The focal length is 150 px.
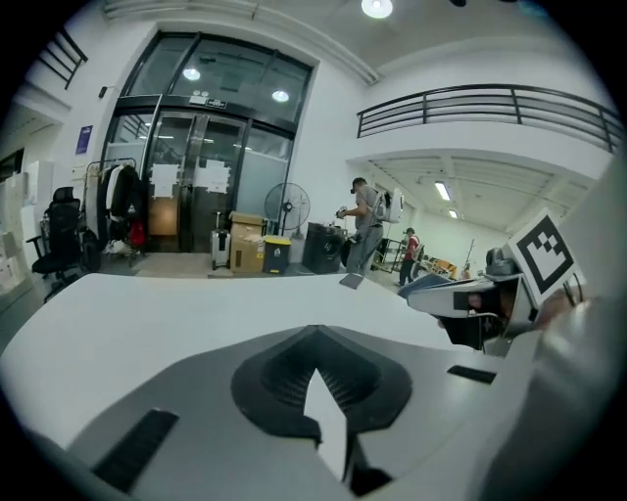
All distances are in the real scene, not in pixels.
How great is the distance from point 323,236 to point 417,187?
373.0cm

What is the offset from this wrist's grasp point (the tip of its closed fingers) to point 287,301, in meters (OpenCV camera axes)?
(-0.082, 0.090, 0.311)

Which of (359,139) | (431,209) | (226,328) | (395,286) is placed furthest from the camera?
(431,209)

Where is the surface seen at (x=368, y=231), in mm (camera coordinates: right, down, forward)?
(736, -288, 1863)

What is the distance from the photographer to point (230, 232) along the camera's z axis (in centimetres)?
216.7

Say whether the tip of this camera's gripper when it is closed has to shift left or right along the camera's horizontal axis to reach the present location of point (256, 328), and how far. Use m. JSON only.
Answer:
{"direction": "left", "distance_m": 0.133}

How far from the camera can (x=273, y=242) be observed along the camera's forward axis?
210.5 cm

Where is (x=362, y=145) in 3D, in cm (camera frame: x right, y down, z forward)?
(103.6, -223.2, 257.2)

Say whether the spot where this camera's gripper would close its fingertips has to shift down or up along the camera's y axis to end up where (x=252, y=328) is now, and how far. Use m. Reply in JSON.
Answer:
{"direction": "down", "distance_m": 0.113}

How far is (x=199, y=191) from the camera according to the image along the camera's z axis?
202.5 cm

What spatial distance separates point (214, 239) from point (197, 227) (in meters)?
0.85

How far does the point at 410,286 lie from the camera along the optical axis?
796 millimetres

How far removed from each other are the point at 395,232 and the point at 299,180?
3.90 m

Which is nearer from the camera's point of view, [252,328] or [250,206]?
[252,328]

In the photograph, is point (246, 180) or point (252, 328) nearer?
point (252, 328)

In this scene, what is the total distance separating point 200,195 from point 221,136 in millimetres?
1083

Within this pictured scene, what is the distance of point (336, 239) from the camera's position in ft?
8.65

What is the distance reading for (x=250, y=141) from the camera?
219.8 centimetres

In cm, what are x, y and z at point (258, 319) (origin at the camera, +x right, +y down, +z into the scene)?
(-13.0, 15.8, 32.5)

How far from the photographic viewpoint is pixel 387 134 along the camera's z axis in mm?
2090

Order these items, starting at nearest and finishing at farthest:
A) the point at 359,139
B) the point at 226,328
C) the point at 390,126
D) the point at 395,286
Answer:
the point at 226,328, the point at 390,126, the point at 359,139, the point at 395,286

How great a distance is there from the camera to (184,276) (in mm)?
1570

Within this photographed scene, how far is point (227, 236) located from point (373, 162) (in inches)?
143.99

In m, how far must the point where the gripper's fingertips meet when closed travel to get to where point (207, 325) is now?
0.30

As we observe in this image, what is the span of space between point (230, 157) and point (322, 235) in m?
2.13

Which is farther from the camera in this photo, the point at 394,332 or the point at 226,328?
the point at 394,332

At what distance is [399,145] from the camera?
77.16 inches
